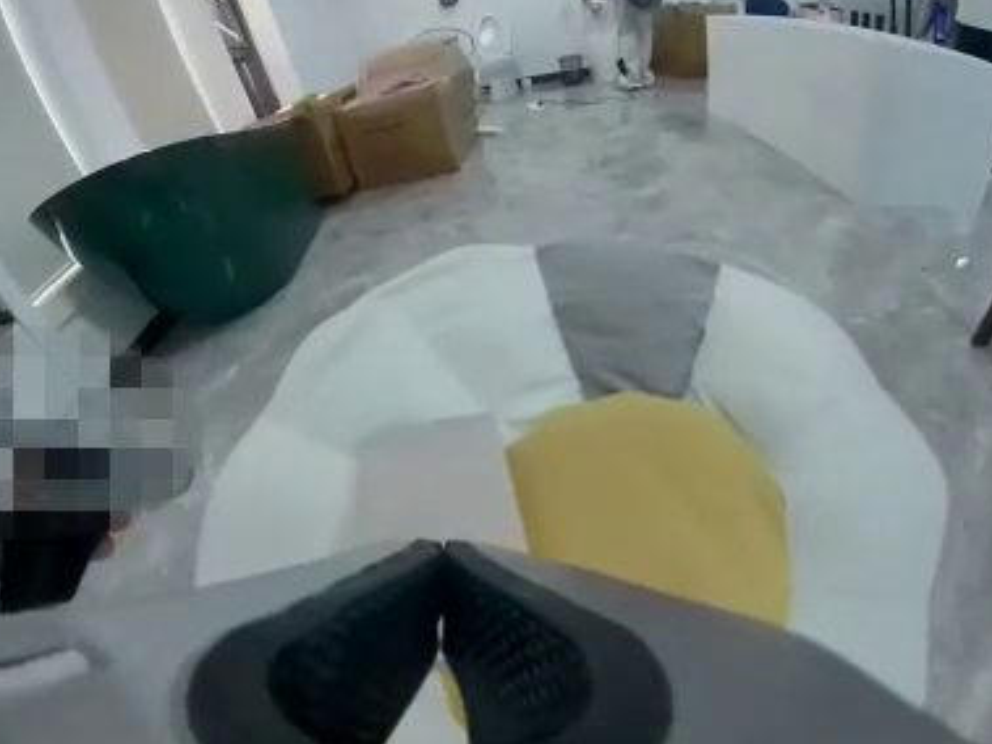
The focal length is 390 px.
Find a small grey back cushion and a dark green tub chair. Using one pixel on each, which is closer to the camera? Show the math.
Small grey back cushion: pixel (629, 326), depth ≈ 50.1 cm
Dark green tub chair: pixel (197, 231), depth ≈ 111.0 cm
Comparison: 50.1 < 111.0
Answer: small grey back cushion
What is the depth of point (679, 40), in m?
2.502
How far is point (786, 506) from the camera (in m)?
0.287
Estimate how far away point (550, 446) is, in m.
0.445
